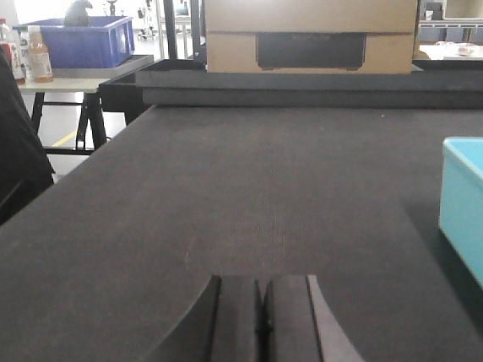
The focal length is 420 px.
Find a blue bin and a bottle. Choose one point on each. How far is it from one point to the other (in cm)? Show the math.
Blue bin: pixel (101, 45), depth ~ 152.7 cm
Bottle: pixel (38, 50), depth ~ 143.5 cm
Offset in the image plane ~ 18.6 cm
Depth offset = 152.7 - 143.5 = 9.2 cm
Distance = sqrt(offset in the image plane**2 + depth offset**2) = sqrt(18.6**2 + 9.2**2) = 20.8 cm
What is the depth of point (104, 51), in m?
1.536
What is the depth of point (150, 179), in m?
0.604
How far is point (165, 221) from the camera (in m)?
0.487
